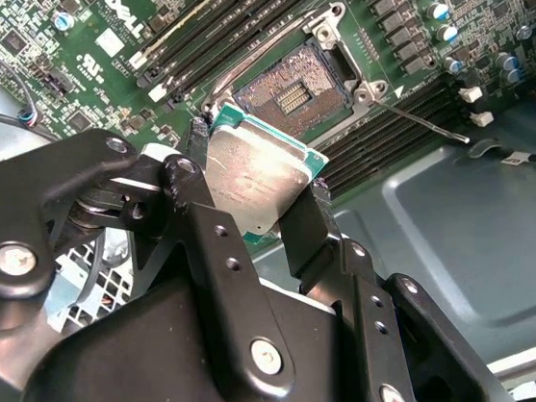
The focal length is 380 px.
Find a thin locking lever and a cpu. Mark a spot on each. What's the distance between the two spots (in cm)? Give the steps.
Thin locking lever: at (421, 122), depth ≈ 24.9 cm
Cpu: at (259, 183), depth ≈ 14.8 cm
Gap in the image plane ≈ 12.3 cm
Depth gap = 24.9 - 14.8 = 10.1 cm
Total distance = √(gap in the image plane² + depth gap²) = √(12.3² + 10.1²) = 15.9 cm
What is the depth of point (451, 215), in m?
0.22
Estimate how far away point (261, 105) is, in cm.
24.3
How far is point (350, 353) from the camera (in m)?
0.08
